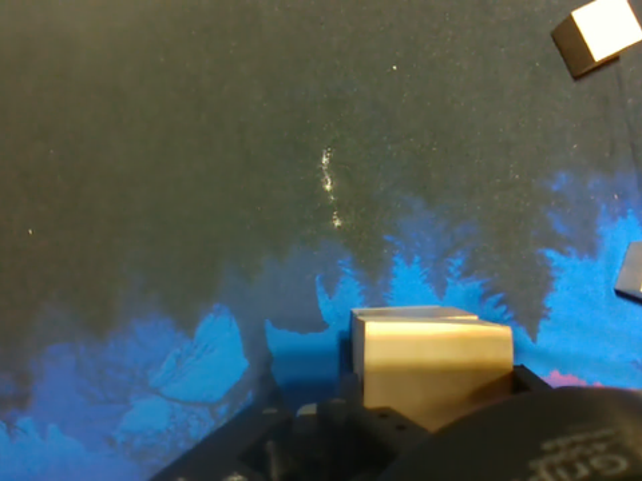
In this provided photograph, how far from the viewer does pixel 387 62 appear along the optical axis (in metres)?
0.35

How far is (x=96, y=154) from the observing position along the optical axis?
1.138ft

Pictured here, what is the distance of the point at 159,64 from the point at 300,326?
6.70 inches

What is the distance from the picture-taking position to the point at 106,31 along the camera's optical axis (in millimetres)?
350

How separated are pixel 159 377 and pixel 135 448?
0.135ft

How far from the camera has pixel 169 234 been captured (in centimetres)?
34.5

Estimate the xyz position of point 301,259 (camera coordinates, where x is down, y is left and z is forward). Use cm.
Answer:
(1.1, 1.1, 34.6)

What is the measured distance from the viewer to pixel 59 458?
0.34 meters

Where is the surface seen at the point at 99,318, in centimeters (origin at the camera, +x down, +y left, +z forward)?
(4.4, 12.5, 34.3)

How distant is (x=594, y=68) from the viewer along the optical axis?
352 millimetres

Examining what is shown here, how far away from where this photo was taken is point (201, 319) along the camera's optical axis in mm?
344

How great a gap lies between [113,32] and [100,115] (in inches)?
1.90

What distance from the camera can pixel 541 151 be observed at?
35.0 cm

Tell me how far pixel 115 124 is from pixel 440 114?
18.6 cm

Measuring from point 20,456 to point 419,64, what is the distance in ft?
1.03

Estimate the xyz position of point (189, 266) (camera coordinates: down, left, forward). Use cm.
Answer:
(1.5, 7.5, 34.5)

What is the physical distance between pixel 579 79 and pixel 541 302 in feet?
0.43

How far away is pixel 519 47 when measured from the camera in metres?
0.35
